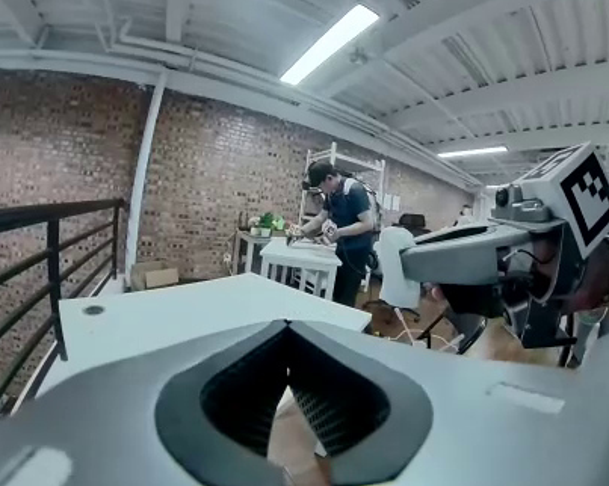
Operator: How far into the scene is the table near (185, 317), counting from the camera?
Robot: 58 cm
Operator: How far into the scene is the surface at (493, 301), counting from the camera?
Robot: 16 cm
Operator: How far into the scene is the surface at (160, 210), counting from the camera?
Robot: 233 cm
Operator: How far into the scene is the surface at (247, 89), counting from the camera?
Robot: 253 cm
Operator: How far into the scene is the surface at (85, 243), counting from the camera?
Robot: 194 cm
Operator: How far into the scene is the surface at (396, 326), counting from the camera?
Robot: 239 cm
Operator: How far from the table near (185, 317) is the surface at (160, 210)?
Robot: 227 cm
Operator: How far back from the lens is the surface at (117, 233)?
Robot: 199 cm
